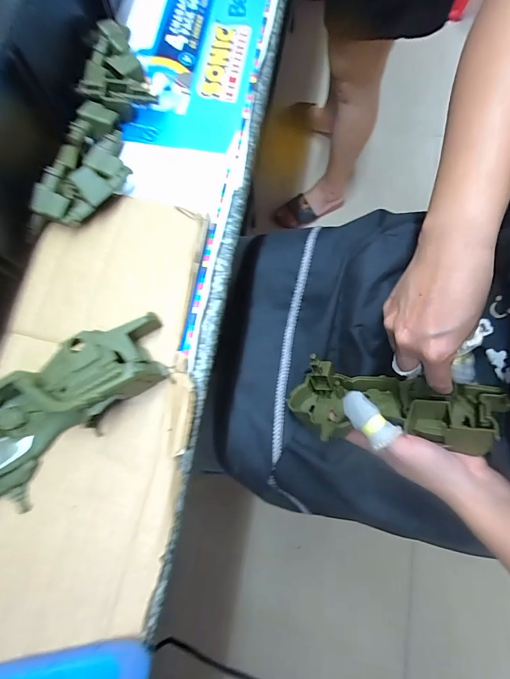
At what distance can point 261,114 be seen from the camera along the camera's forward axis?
30.9cm

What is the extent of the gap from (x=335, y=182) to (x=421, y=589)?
3.713 feet

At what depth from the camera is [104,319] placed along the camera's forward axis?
10.07 inches

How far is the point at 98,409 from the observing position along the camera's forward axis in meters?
0.212

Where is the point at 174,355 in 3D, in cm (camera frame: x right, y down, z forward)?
(-6.1, 1.2, 25.1)

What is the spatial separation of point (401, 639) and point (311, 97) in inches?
83.12

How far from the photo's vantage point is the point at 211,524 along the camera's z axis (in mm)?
966

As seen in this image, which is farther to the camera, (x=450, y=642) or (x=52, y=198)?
(x=450, y=642)

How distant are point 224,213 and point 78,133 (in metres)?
0.129

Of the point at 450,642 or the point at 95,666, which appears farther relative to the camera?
the point at 450,642

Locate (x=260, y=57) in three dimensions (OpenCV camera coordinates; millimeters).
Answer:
(5, -264, 316)

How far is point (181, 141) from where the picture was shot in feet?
0.967

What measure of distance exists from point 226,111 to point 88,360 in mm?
249

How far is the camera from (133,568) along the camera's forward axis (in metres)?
0.215

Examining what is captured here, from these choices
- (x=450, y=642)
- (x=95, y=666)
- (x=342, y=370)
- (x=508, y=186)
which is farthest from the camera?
(x=450, y=642)

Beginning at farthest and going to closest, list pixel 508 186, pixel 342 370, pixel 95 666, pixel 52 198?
pixel 342 370
pixel 52 198
pixel 508 186
pixel 95 666

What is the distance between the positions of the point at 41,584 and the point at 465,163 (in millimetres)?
393

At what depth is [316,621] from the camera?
813 mm

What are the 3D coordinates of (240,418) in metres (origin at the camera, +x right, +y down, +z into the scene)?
(-0.016, 0.089, 0.371)

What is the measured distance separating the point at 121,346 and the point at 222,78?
270 millimetres

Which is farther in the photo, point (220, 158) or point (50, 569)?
point (220, 158)

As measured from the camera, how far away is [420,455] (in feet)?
0.877

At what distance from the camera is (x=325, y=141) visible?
3.776ft
